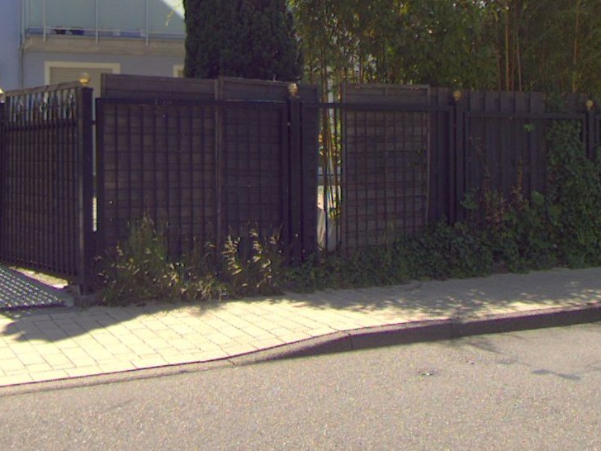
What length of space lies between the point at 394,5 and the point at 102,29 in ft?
29.1

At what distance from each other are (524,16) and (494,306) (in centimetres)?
448

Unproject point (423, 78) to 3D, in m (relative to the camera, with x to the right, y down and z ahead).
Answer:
(1.43, -1.67, 9.77)

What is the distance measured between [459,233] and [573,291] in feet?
5.16

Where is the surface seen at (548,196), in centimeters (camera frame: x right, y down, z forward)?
(295, -37, 1037)

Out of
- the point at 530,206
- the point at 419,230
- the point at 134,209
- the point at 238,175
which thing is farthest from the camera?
the point at 530,206

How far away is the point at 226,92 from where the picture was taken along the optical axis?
781cm

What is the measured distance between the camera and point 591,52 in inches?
413

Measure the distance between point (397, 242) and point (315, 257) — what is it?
104cm

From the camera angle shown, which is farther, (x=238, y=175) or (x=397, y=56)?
(x=397, y=56)

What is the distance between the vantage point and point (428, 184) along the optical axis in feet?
30.8

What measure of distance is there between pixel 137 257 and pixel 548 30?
6103 mm

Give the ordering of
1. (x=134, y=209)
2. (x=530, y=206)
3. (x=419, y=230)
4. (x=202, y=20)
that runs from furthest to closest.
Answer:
(x=530, y=206)
(x=419, y=230)
(x=202, y=20)
(x=134, y=209)

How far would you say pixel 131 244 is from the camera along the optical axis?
7.20 meters

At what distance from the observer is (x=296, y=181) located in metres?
8.13

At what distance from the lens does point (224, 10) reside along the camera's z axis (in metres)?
8.45

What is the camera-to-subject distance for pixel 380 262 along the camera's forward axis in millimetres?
8688

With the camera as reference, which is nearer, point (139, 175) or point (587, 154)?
point (139, 175)

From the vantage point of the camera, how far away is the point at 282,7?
9043 mm

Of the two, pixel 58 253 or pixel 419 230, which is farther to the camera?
pixel 419 230

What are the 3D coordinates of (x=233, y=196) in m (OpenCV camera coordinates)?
(-0.67, -0.27, 7.97)

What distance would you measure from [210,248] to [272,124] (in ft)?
4.51

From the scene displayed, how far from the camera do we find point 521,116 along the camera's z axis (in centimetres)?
999
